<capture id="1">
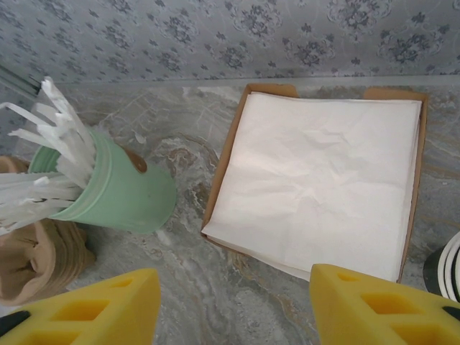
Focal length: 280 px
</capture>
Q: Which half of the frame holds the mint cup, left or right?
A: left
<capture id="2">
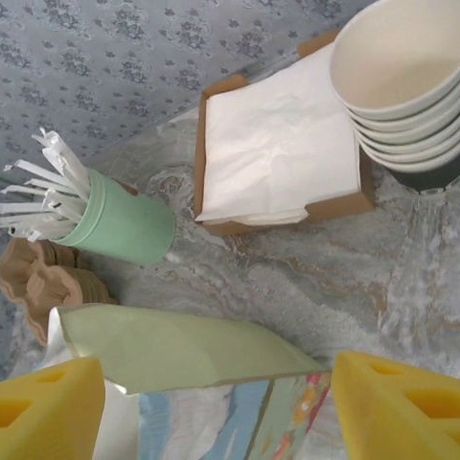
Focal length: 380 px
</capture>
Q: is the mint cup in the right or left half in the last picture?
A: left
